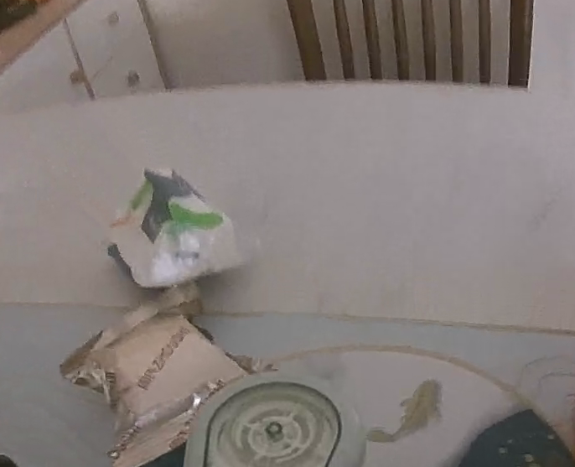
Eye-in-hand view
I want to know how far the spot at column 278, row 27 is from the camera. It's roughly 127.0 cm from the lens.
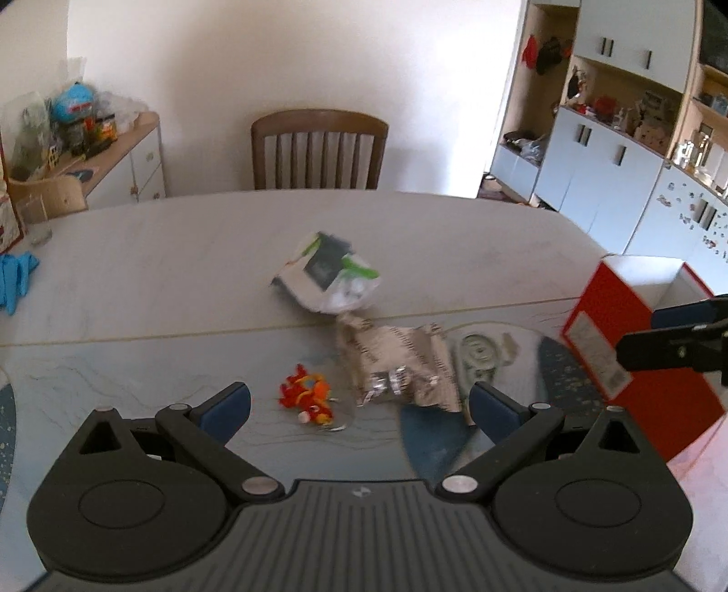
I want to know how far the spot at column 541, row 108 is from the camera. It's roughly 246.6 cm from the lens.
